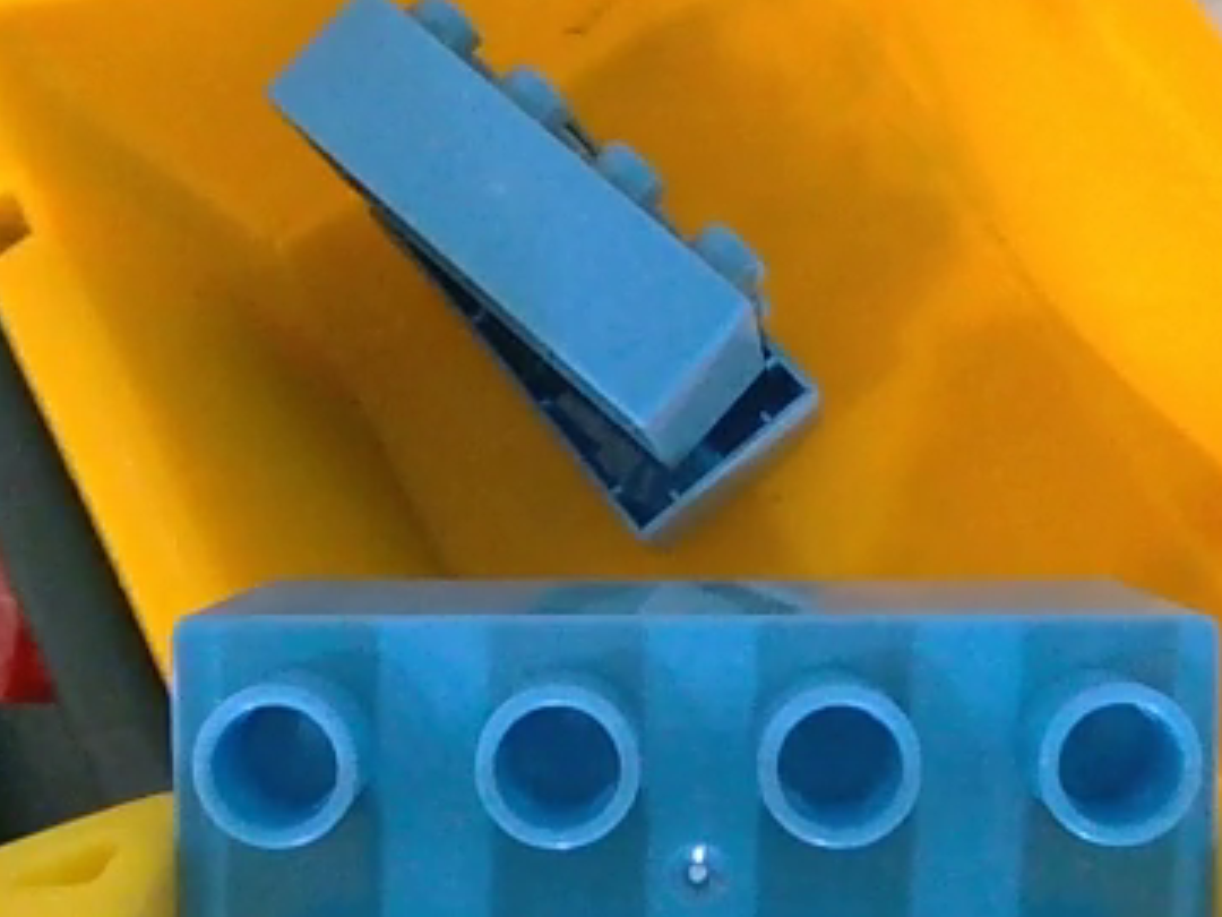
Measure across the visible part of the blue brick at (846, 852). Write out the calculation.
True size: about 6.2 cm
Endpoints: (181, 852), (1210, 852)
Size in pixels = 1210 - 181 = 1029 px
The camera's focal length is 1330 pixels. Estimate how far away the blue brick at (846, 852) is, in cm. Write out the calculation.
Distance = focal length * true size / size in pixels = 1330 * 6.2 / 1029 = 8.0 cm
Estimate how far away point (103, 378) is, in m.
0.14
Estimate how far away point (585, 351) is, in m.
0.15
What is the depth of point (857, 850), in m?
0.08
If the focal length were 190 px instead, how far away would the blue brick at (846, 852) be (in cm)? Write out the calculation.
Distance = focal length * true size / size in pixels = 190 * 6.2 / 1029 = 1.1 cm
